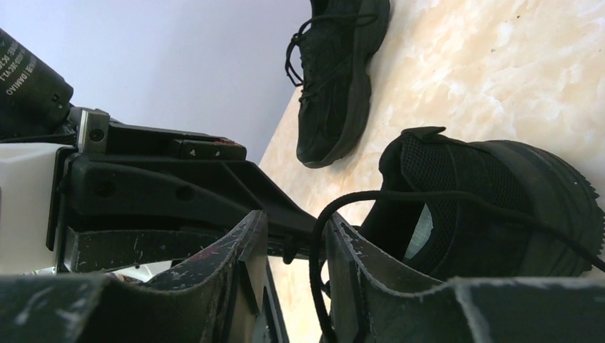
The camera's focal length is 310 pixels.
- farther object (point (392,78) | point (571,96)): point (392,78)
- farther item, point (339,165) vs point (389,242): point (339,165)
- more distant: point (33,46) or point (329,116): point (33,46)
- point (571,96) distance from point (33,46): 827 millimeters
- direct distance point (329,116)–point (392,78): 92 millimeters
